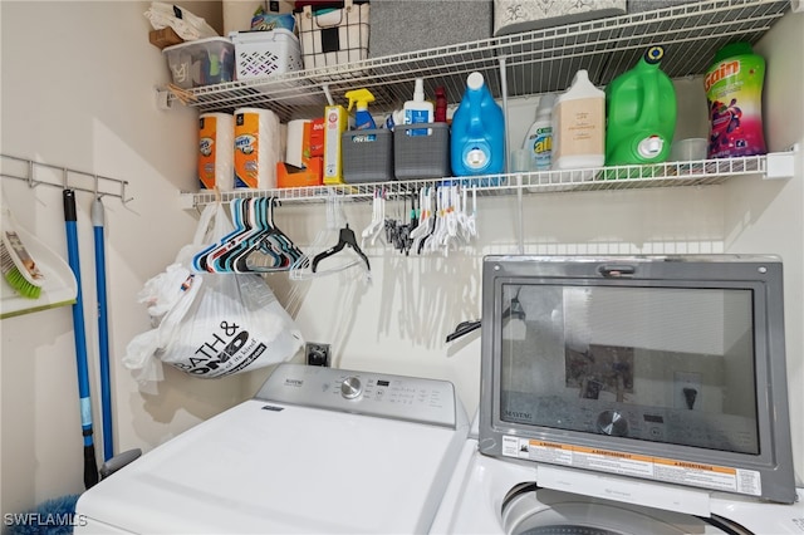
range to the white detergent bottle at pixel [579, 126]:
4.0 feet
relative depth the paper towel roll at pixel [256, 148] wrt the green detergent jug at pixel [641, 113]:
1.1 feet
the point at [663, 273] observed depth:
3.4 feet
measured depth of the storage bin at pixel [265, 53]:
4.8 feet
